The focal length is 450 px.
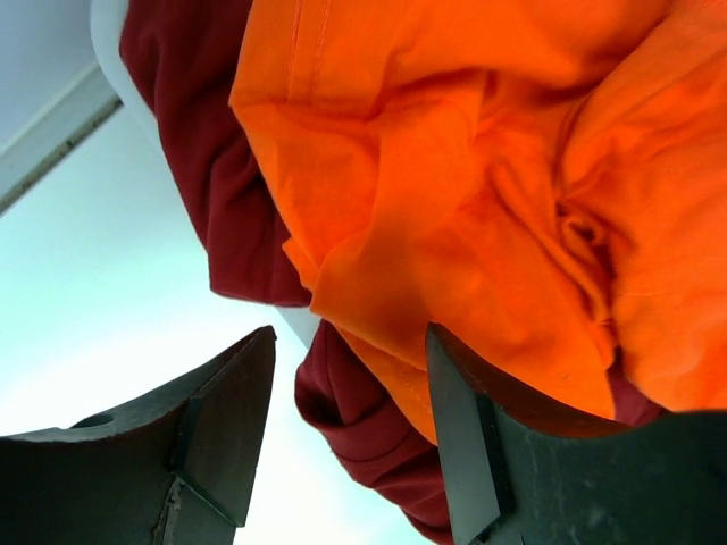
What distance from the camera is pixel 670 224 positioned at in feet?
0.431

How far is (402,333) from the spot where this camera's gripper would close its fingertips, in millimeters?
18

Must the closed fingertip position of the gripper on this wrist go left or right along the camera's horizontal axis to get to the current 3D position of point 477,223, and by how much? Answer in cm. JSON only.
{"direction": "right", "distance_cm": 4.5}

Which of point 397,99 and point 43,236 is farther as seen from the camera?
point 43,236

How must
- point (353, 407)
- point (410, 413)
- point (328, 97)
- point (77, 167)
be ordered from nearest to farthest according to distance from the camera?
point (328, 97), point (410, 413), point (353, 407), point (77, 167)

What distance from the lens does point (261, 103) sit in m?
0.141

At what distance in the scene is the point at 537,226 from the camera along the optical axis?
0.157 m

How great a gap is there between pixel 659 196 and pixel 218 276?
0.155 metres

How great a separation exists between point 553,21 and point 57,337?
357 mm

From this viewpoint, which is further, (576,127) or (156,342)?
(156,342)

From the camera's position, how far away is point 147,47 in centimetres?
17.2

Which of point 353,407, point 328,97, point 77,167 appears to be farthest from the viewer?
point 77,167

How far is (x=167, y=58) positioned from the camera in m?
0.170

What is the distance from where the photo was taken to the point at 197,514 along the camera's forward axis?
8.1 cm

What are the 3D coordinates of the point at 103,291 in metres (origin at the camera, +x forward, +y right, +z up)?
(0.312, -0.183, -0.011)

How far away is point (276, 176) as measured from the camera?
0.147 meters

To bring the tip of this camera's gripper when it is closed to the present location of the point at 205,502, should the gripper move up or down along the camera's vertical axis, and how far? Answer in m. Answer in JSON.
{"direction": "down", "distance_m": 0.024}

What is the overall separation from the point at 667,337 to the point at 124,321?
319 mm

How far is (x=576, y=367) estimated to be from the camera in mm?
159

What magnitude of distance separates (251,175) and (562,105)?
0.385ft

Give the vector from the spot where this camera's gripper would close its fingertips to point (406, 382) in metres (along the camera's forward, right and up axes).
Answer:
(0.018, 0.020, -0.020)

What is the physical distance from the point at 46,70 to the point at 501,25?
296 mm

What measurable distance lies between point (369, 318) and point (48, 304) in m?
0.282

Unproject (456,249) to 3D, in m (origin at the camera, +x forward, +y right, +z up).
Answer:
(0.152, 0.031, 0.009)

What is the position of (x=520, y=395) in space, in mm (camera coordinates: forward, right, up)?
(86, 30, -23)

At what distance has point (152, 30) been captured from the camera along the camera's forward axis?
17.1 cm

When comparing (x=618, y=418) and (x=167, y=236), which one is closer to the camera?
(x=618, y=418)
